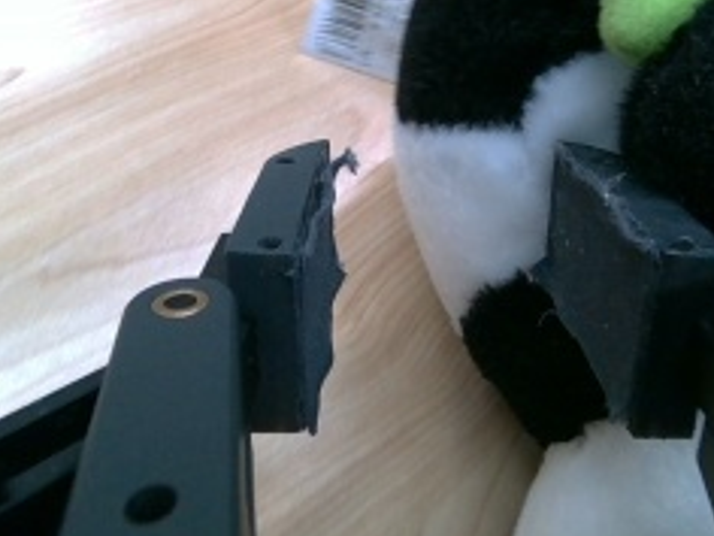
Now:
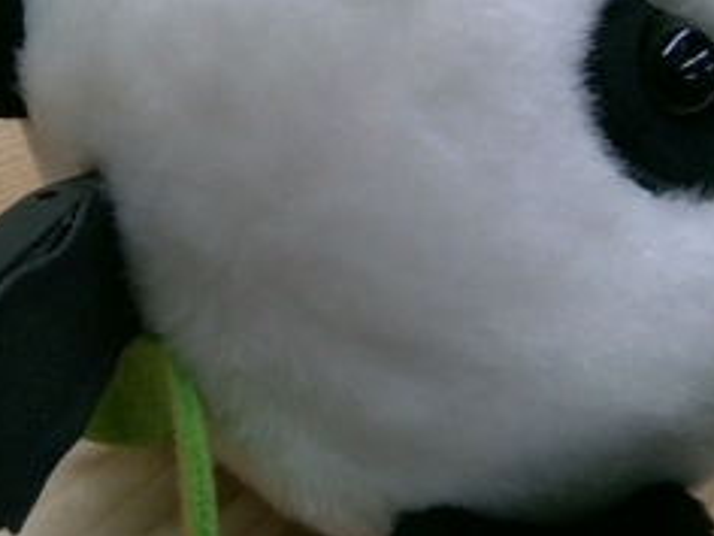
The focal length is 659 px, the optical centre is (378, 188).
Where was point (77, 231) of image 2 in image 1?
on the gripper
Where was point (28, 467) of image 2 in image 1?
on the gripper
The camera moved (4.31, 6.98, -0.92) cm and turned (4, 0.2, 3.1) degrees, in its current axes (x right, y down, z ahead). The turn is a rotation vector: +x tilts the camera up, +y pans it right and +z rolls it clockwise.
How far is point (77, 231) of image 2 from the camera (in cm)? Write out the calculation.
Match in image 1: it moves with the camera, so can't triangulate
Depth by eye ~ 7.4 cm
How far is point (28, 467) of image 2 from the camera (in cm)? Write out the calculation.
Match in image 1: it moves with the camera, so can't triangulate
Depth by eye ~ 6.7 cm
